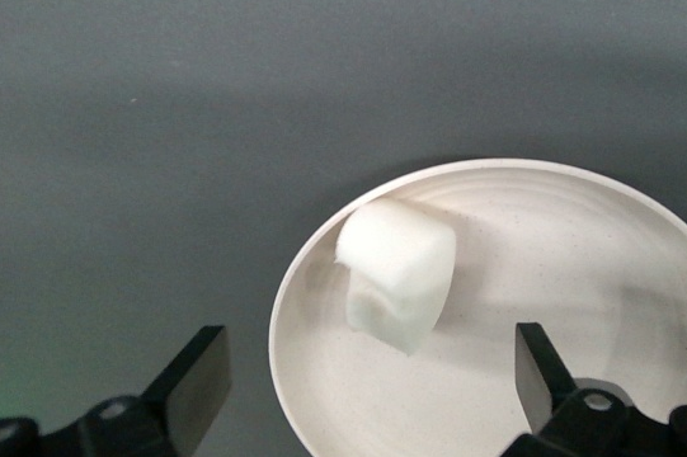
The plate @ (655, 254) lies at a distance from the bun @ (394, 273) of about 106 millimeters.
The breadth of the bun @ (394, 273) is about 50 millimeters.
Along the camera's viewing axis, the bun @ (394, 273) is 188 millimeters out.
